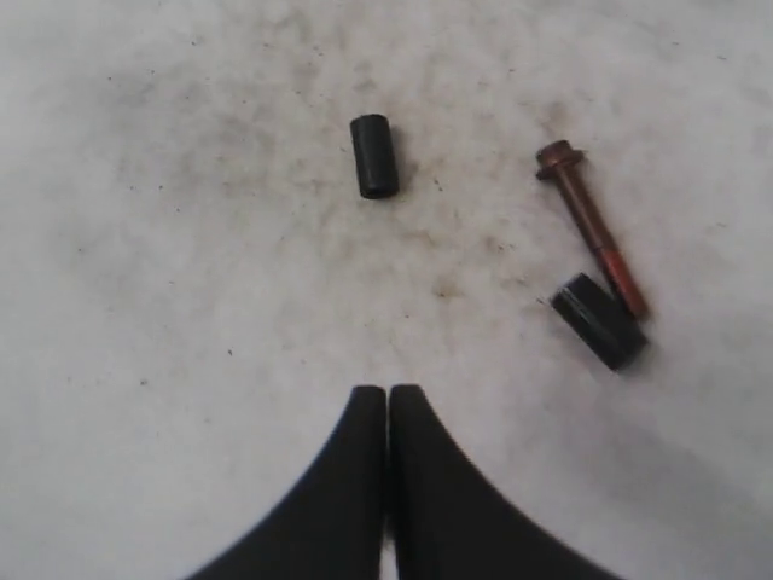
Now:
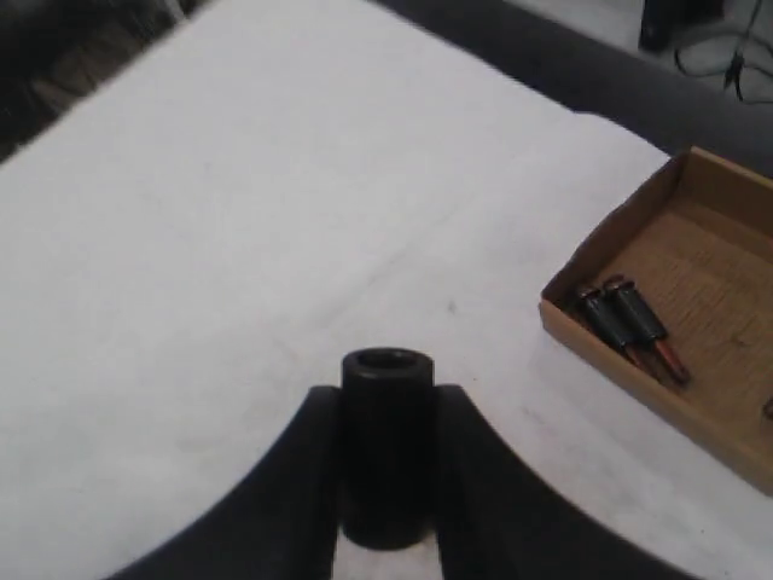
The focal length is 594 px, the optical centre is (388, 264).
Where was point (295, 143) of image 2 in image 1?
out of view
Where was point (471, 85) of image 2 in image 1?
out of view
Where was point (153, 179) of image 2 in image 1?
out of view
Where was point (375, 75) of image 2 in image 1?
out of view
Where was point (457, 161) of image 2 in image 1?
out of view
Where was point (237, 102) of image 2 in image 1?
out of view
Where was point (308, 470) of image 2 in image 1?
on the gripper
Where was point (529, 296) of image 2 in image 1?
out of view
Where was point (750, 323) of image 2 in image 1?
out of view
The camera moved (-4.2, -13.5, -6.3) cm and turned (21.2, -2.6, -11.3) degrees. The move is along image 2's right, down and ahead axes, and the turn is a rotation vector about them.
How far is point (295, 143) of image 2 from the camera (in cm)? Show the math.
In image 1: out of view, so can't triangulate
Depth by eye ≈ 58.5 cm
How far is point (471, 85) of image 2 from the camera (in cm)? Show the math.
In image 1: out of view, so can't triangulate
Depth by eye ≈ 56.8 cm
